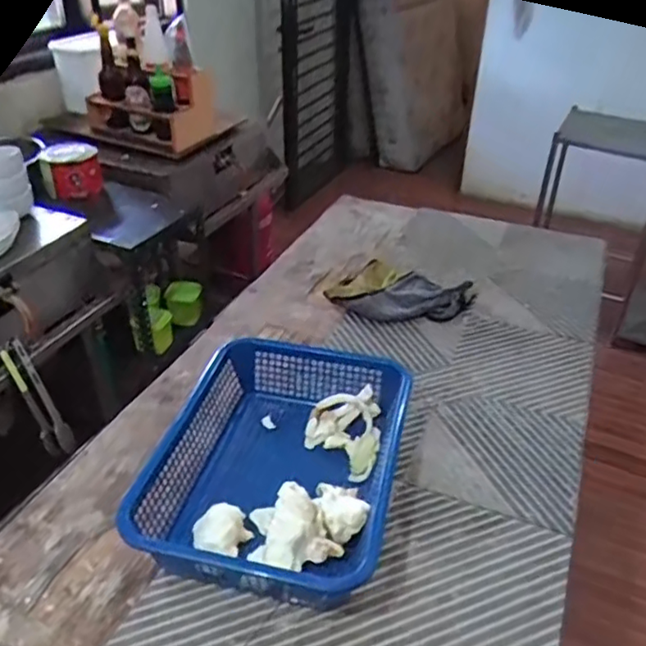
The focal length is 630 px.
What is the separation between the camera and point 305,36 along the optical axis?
8.586 feet

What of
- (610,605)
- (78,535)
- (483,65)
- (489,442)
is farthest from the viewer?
(483,65)

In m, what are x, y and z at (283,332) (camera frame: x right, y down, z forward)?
(-0.063, 0.015, 1.001)

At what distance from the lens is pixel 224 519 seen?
0.655 metres

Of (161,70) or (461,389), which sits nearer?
(461,389)

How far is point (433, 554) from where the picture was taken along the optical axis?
2.244 ft

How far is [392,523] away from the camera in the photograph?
0.712 m

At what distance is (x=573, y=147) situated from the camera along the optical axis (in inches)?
79.19

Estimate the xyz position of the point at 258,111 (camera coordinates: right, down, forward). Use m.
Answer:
(-0.280, -0.918, 2.731)

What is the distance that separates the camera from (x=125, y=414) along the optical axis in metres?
0.847

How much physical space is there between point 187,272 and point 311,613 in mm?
1606

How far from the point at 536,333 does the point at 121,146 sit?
4.154ft

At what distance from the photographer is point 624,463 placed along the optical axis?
6.748ft

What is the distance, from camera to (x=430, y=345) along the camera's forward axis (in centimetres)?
97.4

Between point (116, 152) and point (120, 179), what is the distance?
7.5 centimetres

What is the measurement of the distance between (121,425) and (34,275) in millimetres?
818

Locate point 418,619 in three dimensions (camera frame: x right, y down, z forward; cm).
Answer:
(9.6, 29.8, 63.2)

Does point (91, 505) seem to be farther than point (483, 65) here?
No

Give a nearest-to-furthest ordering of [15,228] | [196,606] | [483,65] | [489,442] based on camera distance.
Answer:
[196,606] < [489,442] < [15,228] < [483,65]

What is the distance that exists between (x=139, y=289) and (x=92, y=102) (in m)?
0.573

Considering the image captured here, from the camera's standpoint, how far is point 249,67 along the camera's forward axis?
2.609 metres

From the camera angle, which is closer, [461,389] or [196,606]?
[196,606]

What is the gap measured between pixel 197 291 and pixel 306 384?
100.5 centimetres
